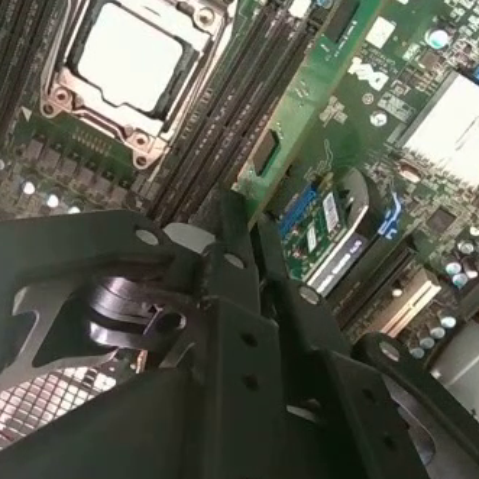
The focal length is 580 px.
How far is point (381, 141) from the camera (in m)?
0.290
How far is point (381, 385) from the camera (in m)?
0.099
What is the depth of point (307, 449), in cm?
8.8
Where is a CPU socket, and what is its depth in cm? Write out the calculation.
Position in the image: (139, 44)
Opposite edges: (68, 9), (204, 86)
Size in pixels = √((204 - 68)² + (86 - 9)²) = 156 px
True size ≈ 7.5 cm
Distance from the camera = focal length × true size / size in pixels = 580 × 7.5 / 156 = 27.9 cm
